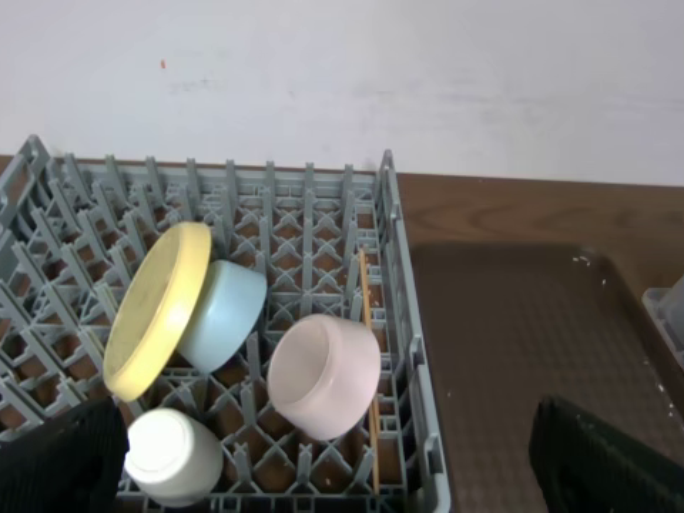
The distance between the lens and the spot at [234, 67] is 62.5 centimetres.
Of the two, the spot at [20, 218] and the spot at [517, 490], the farther is the spot at [20, 218].
Between the spot at [44, 362] and the spot at [240, 24], the one more in the foreground is the spot at [44, 362].
Depth comparison of the spot at [317, 284] and the spot at [590, 227]: the farther is the spot at [590, 227].
The straight-line distance between the spot at [234, 67] and the spot at [20, 218] is 34.0 centimetres.
